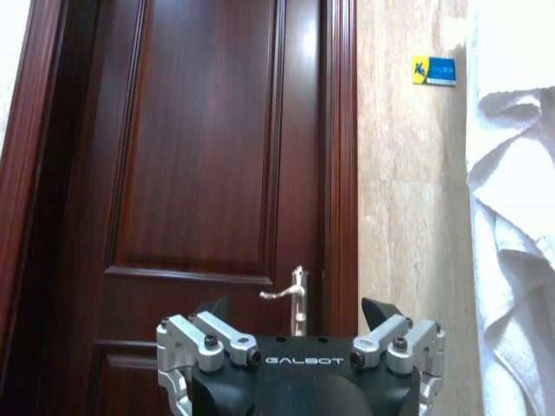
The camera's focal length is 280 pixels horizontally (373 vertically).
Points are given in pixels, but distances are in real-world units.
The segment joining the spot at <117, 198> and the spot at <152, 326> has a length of 27 cm.
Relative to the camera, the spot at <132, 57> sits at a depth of 81 cm.
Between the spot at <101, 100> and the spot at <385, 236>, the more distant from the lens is the spot at <101, 100>.
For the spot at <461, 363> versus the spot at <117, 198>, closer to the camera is the spot at <461, 363>.
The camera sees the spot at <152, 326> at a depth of 70 cm.
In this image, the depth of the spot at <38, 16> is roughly 69 cm.
